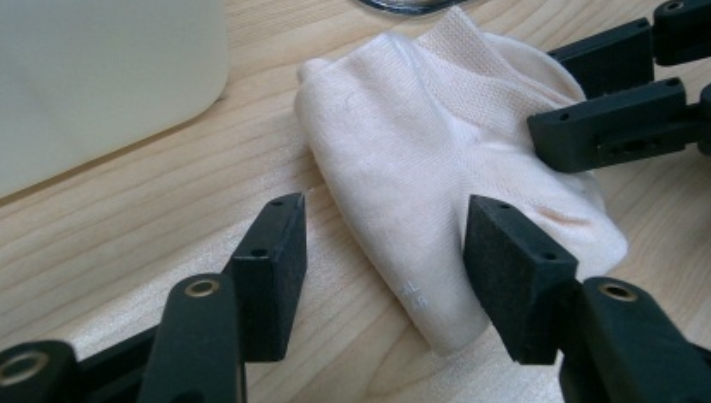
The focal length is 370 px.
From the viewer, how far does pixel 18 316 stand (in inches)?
3.49

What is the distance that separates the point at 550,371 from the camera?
104mm

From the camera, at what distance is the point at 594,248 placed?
9.2 centimetres

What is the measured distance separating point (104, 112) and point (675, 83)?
15.6 cm

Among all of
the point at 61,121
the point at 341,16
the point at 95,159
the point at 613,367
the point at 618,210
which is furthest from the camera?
the point at 341,16

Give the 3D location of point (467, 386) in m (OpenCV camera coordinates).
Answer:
(0.030, 0.049, 0.099)

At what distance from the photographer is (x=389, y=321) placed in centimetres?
10.4

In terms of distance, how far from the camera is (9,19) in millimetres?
69

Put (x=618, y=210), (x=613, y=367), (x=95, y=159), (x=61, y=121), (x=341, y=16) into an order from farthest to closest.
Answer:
(x=341, y=16) → (x=618, y=210) → (x=95, y=159) → (x=61, y=121) → (x=613, y=367)

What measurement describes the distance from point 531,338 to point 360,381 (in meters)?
0.046

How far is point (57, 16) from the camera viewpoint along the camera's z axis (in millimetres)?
74

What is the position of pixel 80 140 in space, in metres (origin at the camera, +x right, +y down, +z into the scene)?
(-0.075, -0.017, 0.100)

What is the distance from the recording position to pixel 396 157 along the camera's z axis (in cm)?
10.2

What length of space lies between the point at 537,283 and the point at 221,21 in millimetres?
106

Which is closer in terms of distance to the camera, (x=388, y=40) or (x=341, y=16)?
(x=388, y=40)

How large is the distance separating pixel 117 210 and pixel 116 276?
2.0cm

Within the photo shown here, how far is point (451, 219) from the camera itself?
9.3cm

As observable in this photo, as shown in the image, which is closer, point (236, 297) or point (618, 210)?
point (236, 297)

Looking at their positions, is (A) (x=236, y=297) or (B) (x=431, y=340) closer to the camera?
(A) (x=236, y=297)

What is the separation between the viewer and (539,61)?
112 millimetres

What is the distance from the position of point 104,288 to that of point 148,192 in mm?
30

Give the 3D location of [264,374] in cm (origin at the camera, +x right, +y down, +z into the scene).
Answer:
(-2.3, 4.3, 9.2)

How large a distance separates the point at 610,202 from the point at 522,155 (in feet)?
0.198
